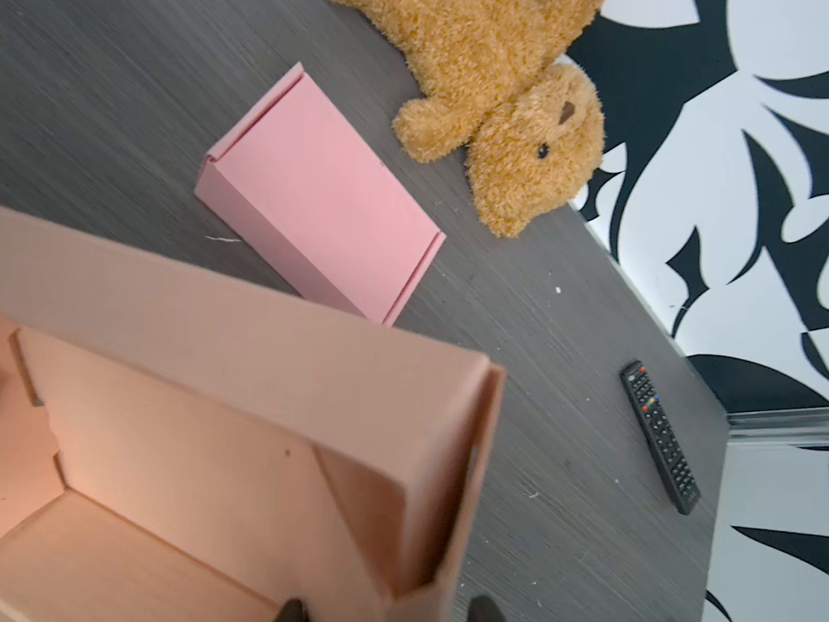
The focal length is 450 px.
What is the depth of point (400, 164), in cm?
40.8
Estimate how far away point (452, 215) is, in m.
0.43
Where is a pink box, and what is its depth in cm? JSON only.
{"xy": [296, 181], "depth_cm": 30.1}
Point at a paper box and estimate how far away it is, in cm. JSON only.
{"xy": [120, 551], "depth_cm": 16.3}
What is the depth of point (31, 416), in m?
0.16
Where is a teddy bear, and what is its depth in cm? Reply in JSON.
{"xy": [481, 35], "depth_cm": 38.0}
